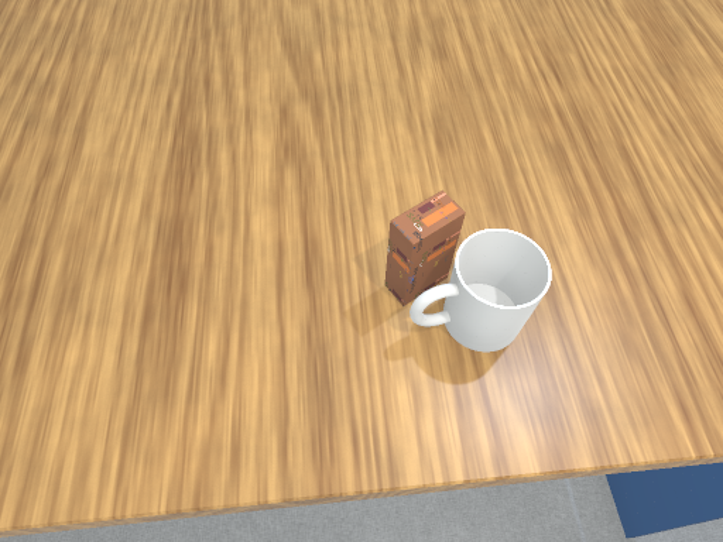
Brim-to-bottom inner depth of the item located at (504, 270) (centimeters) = 7.7 centimetres
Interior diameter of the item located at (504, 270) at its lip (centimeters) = 6.6 centimetres
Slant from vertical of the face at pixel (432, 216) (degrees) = 90 deg
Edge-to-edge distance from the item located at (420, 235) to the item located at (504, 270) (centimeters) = 1.1 centimetres
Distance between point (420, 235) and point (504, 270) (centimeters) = 10.2 centimetres
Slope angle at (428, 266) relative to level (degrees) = 90 deg
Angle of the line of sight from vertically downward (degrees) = 32 deg
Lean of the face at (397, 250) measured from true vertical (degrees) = 0 deg
